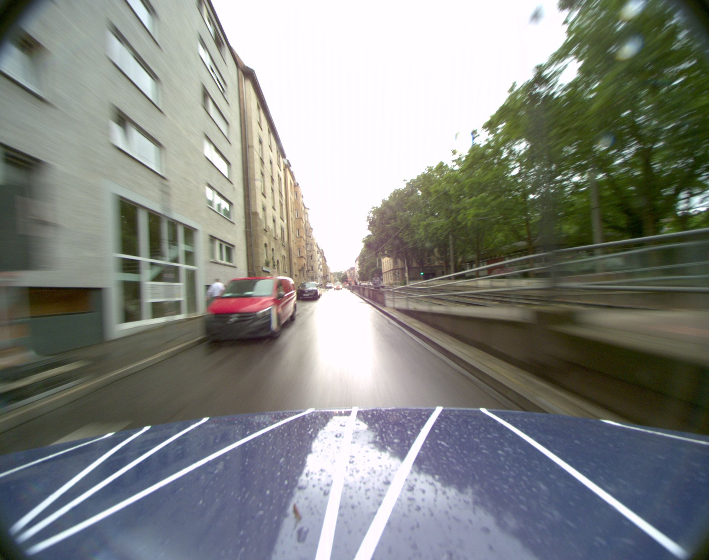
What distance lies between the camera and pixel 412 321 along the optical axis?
856cm

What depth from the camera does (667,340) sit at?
2.97 m

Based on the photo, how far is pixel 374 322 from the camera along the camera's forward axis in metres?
10.7

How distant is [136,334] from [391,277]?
7199 cm

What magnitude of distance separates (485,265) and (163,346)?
2202 inches

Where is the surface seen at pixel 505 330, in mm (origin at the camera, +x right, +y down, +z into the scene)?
(2685, 858, 4455)

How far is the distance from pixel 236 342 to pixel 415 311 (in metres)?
8.83

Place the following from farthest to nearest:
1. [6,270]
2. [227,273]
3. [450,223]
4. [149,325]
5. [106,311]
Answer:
[450,223] → [227,273] → [149,325] → [106,311] → [6,270]

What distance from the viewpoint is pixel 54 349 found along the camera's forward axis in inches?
221

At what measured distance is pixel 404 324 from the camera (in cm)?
900

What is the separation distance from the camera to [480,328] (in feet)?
16.7

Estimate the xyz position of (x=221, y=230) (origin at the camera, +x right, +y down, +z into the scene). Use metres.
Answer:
(-7.62, -2.97, 14.12)

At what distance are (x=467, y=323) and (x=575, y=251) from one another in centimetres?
3771

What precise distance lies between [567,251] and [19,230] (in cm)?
4355

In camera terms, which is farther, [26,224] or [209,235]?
[209,235]

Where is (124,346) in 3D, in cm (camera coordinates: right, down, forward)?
(-642, 177, 691)

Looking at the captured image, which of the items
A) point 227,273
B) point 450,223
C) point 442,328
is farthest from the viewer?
point 450,223

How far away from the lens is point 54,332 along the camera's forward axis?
18.5 ft

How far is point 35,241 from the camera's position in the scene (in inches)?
132

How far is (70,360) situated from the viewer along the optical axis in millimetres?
5786

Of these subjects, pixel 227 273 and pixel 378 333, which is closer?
pixel 378 333

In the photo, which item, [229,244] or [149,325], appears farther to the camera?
[229,244]

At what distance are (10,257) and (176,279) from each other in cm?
895
